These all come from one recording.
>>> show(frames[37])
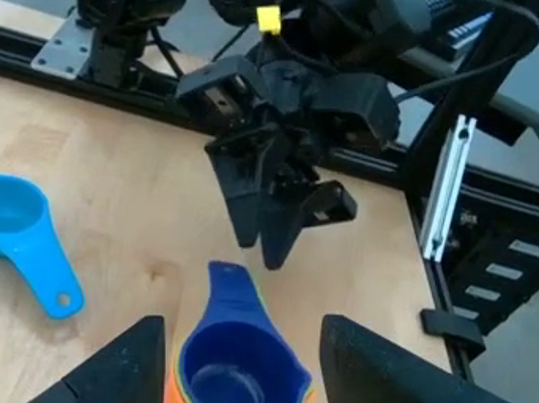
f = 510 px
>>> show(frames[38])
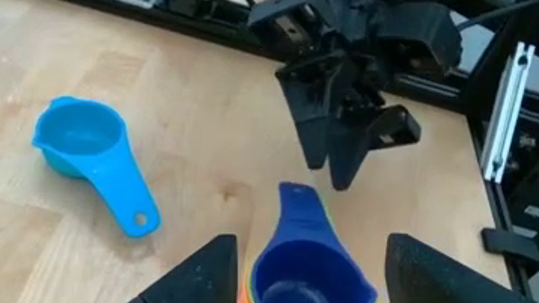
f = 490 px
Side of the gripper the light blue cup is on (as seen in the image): left
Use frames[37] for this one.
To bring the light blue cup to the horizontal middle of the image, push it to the right.
